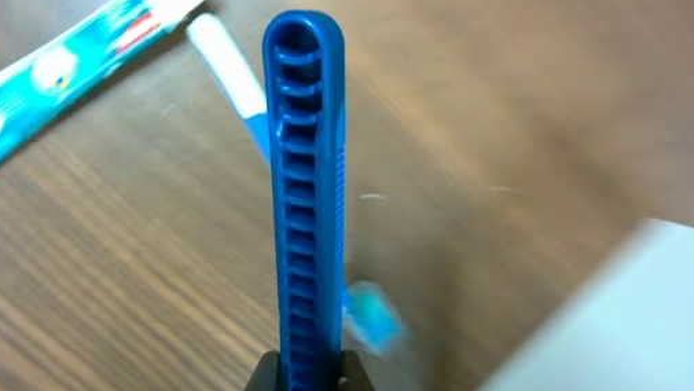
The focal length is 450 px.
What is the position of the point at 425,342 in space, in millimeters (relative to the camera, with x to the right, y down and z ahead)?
(43, 82, 249)

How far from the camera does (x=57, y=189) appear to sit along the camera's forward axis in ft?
0.669

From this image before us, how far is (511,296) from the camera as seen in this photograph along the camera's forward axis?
0.830 feet

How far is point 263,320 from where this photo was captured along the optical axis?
232 mm

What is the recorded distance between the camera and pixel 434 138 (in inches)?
9.05

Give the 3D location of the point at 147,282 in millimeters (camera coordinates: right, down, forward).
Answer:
(-102, 44, 219)

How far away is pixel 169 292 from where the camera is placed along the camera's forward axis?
22.1 cm

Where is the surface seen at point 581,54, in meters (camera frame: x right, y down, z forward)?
(0.117, -0.070, 0.234)

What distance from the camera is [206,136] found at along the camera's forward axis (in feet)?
0.693

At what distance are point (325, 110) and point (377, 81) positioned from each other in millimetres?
160

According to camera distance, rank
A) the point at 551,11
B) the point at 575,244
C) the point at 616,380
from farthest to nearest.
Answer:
the point at 575,244 → the point at 551,11 → the point at 616,380

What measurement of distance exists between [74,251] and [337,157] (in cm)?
19.5

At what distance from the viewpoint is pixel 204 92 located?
207 millimetres

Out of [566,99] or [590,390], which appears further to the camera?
[566,99]

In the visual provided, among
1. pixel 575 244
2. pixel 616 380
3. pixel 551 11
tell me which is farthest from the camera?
pixel 575 244

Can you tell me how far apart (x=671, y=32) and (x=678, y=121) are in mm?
46

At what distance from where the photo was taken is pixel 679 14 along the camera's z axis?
0.783ft

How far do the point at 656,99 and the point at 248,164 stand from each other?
0.703ft

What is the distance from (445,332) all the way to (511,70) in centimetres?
14.2

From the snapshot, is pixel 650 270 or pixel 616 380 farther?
pixel 650 270

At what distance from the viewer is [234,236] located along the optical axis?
22.2 centimetres

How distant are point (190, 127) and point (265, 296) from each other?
0.094 meters
